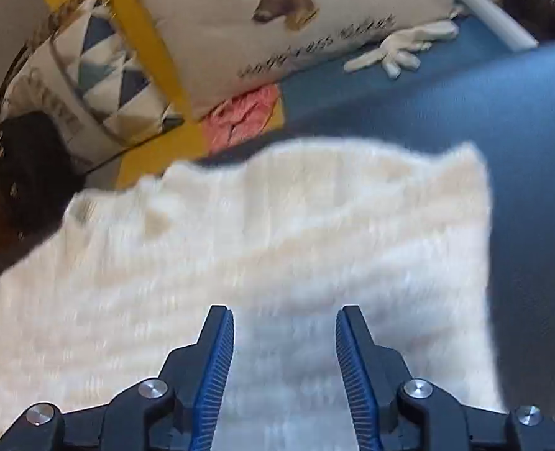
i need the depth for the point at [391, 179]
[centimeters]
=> 17.3 cm
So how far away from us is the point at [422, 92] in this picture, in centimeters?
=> 21.8 cm
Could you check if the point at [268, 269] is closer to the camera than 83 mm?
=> no
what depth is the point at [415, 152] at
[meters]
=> 0.197 m
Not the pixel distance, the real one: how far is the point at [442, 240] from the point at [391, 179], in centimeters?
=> 4.1 cm
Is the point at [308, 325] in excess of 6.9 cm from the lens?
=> yes
